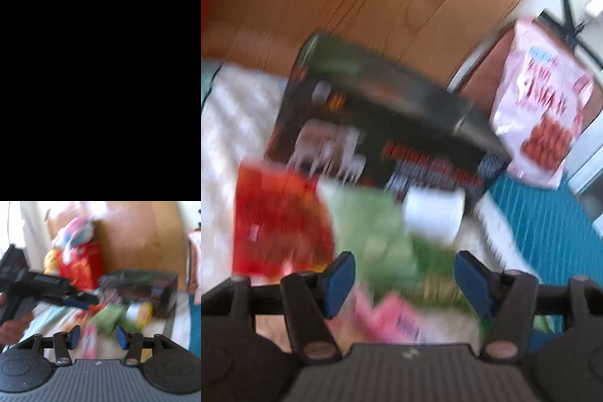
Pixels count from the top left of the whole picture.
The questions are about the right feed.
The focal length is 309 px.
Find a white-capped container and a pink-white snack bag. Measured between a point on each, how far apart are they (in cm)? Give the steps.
White-capped container: pixel (434, 212), depth ≈ 24.6 cm
Pink-white snack bag: pixel (543, 105), depth ≈ 40.7 cm
Gap in the image plane ≈ 22.2 cm
Depth gap = 40.7 - 24.6 = 16.1 cm
Straight-line distance = √(gap in the image plane² + depth gap²) = √(22.2² + 16.1²) = 27.4 cm
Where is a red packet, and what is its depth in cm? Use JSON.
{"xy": [279, 221], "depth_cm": 18.1}
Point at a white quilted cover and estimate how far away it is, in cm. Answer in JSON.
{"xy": [208, 159], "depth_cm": 18.9}
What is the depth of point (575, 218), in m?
0.476
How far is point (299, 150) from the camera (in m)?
0.222
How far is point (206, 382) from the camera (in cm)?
4.1
